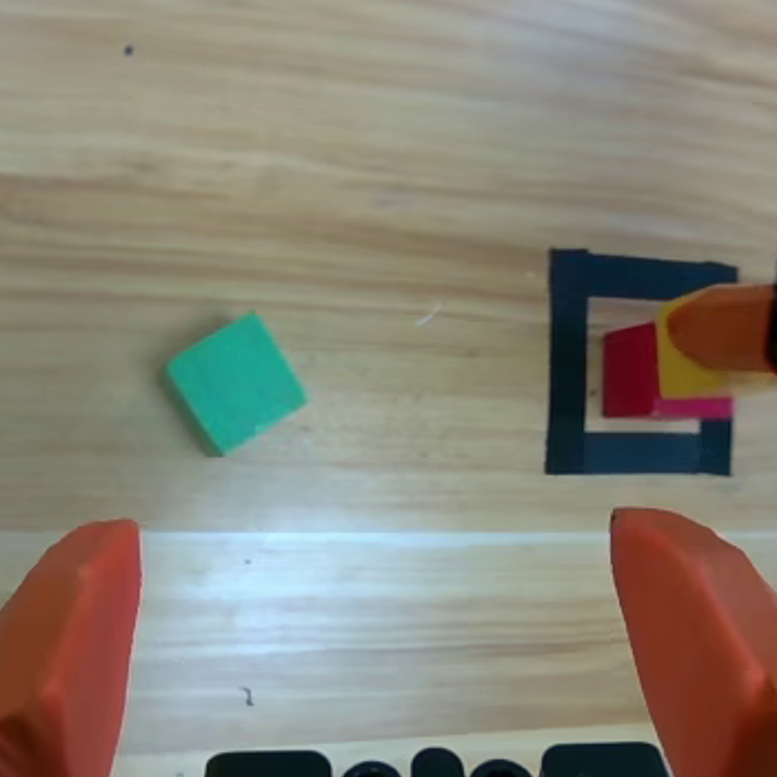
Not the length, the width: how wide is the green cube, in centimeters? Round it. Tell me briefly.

Maybe 4 centimeters.

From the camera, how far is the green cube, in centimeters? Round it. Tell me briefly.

Somewhere near 32 centimeters.

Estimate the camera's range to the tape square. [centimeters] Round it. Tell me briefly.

40 centimeters.

